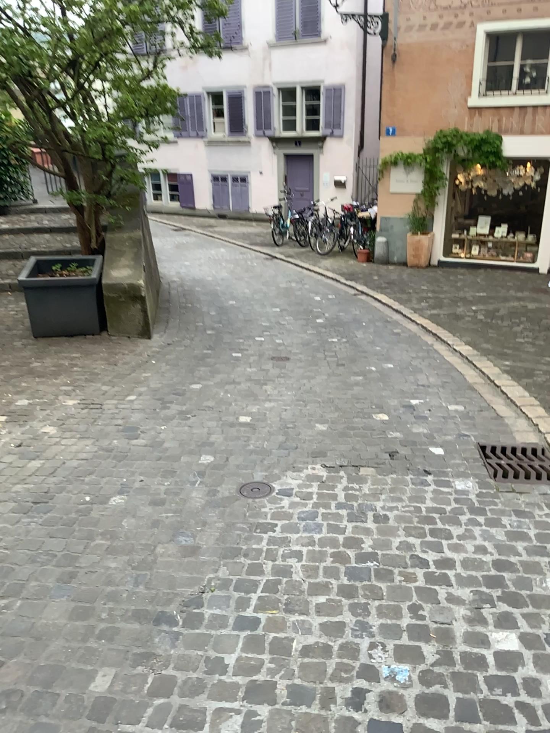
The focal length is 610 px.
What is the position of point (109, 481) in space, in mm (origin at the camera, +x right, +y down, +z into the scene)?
(-859, 639, 3168)

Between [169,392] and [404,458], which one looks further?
[169,392]

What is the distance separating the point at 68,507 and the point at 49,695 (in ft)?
3.81

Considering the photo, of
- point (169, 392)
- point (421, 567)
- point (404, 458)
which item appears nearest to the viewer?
point (421, 567)

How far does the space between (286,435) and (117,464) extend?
1.02m

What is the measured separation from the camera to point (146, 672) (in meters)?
1.91

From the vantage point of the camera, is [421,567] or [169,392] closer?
[421,567]

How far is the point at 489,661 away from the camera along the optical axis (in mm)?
1928

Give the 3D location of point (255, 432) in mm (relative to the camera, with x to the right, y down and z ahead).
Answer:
(-118, 462, 3797)

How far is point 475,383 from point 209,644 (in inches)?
129

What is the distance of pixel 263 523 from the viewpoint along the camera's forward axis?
274cm

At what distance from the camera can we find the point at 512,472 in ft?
10.5

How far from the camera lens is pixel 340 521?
9.00 ft

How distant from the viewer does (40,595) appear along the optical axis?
228 centimetres

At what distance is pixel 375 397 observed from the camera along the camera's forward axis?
438cm

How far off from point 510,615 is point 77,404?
10.4ft

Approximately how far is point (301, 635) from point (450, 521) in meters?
0.99

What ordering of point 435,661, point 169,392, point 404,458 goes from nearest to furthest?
point 435,661, point 404,458, point 169,392

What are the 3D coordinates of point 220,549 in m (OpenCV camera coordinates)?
(-0.22, 0.80, 2.55)

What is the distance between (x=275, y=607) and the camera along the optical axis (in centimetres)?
219

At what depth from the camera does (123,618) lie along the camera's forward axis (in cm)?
215

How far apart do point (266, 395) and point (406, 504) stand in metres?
1.78

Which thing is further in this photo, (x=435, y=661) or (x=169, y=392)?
(x=169, y=392)
